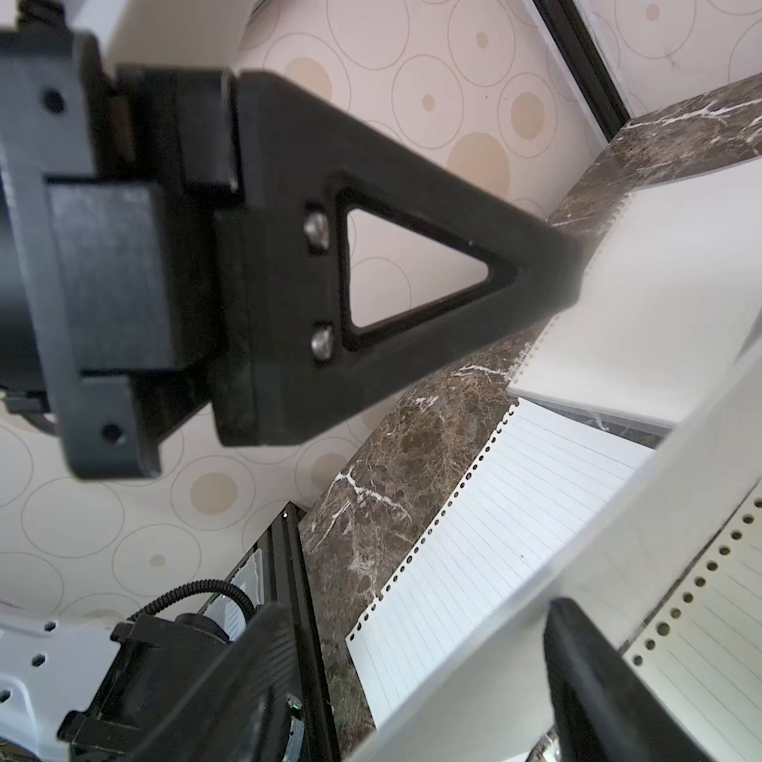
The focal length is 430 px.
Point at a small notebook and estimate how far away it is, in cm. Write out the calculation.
Position in the image: (550, 467)
Edges: (359, 674), (585, 425)
Size in the image = sqrt((585 - 359)^2 + (674 - 425)^2) = 336 px
True size: about 25.2 cm
Distance from the camera = focal length * true size / size in the image = 430 * 25.2 / 336 = 32.2 cm
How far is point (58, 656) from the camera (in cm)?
25.6
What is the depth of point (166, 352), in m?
0.07
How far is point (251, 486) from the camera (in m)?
0.59
